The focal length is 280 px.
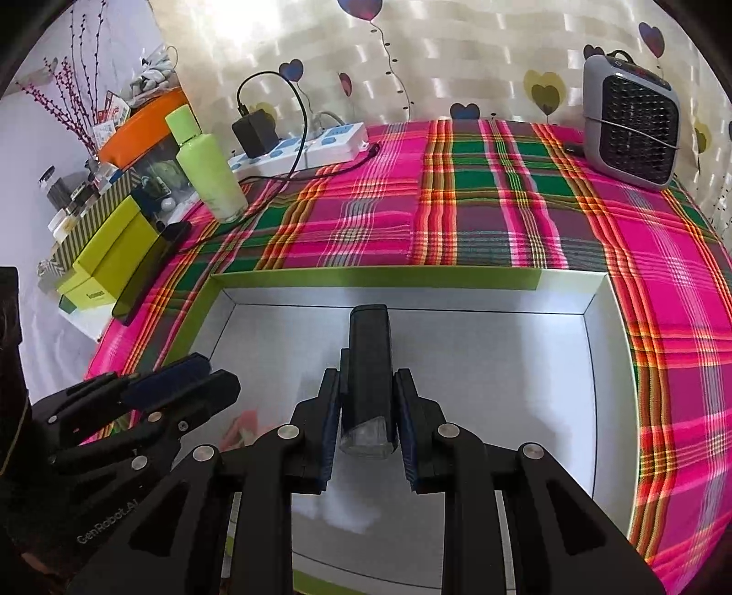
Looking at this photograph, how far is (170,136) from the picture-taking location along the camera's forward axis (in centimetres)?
34.9

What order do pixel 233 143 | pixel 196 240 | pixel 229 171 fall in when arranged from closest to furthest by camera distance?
pixel 229 171 < pixel 196 240 < pixel 233 143

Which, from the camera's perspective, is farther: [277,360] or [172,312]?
[172,312]

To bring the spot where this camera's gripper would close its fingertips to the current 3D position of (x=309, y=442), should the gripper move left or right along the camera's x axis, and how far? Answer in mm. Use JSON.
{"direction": "left", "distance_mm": 18}

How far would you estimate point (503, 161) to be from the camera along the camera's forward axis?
0.754 feet

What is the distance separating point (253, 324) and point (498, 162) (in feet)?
0.88

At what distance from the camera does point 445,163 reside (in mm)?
247

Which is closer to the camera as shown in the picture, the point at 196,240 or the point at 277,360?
the point at 277,360

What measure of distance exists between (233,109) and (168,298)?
0.40 meters

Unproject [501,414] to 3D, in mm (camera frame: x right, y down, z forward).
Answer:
(63, 49, 111)

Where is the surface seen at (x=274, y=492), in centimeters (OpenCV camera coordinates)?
(-2.1, 4.3, 5.2)

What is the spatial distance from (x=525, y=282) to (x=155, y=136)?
56.8 centimetres

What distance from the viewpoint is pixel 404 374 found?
0.362 ft

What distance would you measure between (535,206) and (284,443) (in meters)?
0.23

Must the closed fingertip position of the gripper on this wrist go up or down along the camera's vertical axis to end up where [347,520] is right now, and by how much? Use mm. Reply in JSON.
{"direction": "down", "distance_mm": 61}

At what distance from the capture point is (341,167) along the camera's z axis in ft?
0.97

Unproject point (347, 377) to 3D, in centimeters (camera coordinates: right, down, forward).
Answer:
(-0.7, 2.9, 11.3)

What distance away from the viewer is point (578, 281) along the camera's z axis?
0.348 ft

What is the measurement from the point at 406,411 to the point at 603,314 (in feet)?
0.35

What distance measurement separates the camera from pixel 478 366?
0.13 m

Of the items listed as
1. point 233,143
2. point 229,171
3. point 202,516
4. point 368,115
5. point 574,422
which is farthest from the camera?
point 233,143

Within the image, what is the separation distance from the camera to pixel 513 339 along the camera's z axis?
0.13m

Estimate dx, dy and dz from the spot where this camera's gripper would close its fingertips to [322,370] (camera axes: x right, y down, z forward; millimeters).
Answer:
(-24, -2, 22)

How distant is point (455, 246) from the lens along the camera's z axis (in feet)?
0.58

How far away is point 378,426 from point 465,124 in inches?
14.87

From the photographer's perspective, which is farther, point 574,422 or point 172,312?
point 172,312

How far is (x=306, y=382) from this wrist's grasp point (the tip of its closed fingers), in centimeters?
3.9
